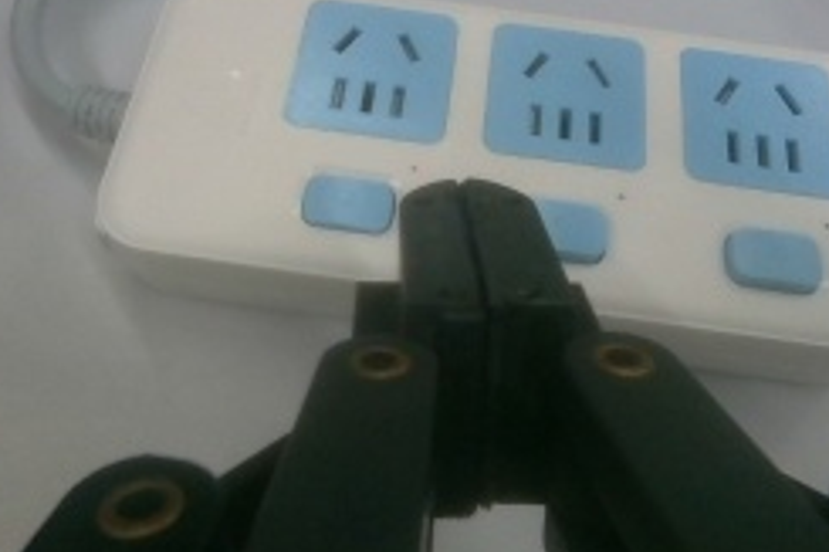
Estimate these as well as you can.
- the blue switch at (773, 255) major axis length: 1.9 cm
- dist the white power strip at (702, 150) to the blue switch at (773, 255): 2.6 cm
